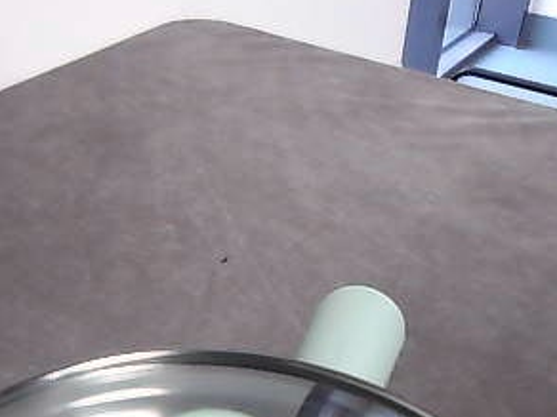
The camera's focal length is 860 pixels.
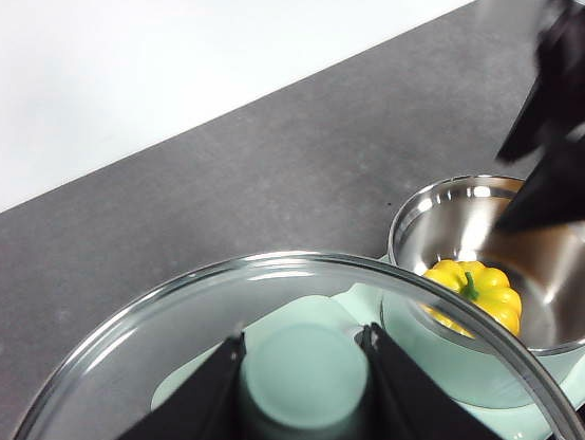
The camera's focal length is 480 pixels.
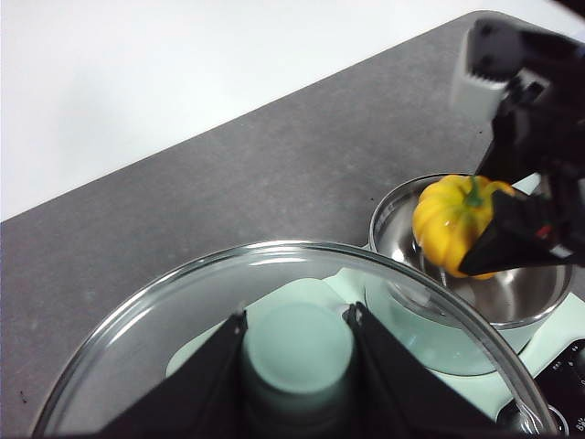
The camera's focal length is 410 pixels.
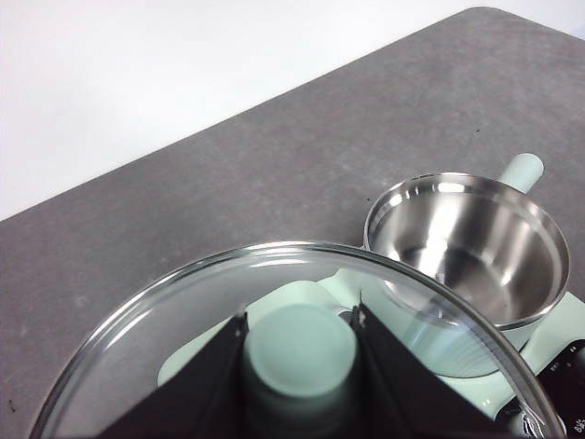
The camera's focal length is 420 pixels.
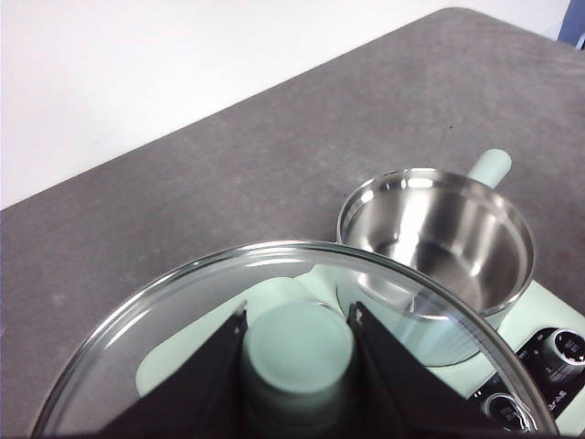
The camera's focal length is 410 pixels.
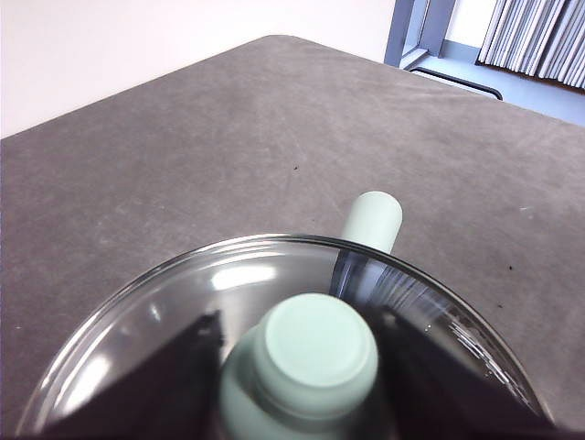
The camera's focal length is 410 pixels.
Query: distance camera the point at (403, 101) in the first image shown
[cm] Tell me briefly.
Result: Roughly 76.0 centimeters.
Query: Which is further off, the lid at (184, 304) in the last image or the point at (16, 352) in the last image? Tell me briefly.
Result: The point at (16, 352) in the last image is deeper.
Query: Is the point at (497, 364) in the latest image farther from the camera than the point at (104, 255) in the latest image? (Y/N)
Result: N
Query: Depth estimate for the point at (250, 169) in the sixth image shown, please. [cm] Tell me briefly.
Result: Maybe 47.1 centimeters.
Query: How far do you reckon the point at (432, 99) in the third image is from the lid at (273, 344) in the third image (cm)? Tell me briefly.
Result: Approximately 70.6 centimeters.
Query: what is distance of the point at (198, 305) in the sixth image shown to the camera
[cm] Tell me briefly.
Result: Roughly 15.9 centimeters from the viewpoint.
